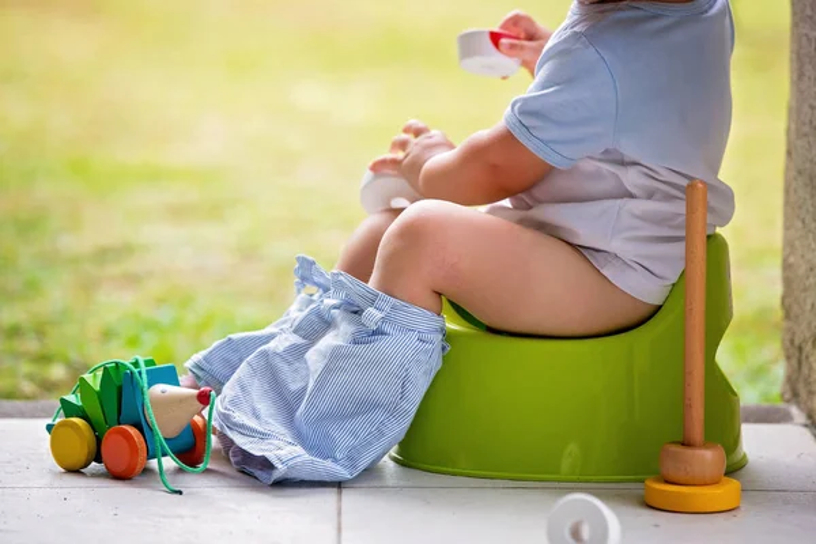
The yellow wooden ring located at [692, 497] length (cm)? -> Approximately 8 centimetres.
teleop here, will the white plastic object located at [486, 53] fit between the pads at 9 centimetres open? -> Yep.
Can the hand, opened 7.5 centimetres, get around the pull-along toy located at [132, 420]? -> Nope.
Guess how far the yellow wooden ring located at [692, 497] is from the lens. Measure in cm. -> Approximately 149 centimetres.
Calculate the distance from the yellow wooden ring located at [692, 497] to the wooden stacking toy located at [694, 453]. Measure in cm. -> Approximately 4 centimetres.
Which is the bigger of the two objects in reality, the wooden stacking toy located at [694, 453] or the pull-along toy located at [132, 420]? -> The wooden stacking toy.
